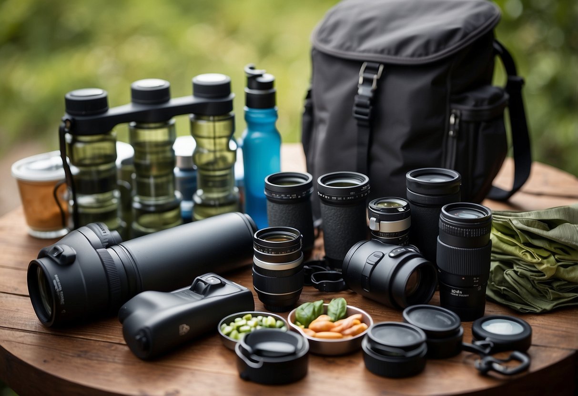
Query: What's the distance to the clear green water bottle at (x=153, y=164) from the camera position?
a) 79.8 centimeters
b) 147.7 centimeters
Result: b
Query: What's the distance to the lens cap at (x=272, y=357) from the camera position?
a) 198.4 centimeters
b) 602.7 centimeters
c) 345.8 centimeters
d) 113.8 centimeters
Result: d
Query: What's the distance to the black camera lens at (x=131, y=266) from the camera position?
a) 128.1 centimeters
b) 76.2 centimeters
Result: a
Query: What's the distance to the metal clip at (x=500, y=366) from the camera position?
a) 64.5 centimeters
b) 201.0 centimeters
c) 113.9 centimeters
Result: c
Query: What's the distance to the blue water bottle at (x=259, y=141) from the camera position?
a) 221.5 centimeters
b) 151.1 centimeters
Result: b
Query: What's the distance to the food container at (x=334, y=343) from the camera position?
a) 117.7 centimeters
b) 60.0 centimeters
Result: a
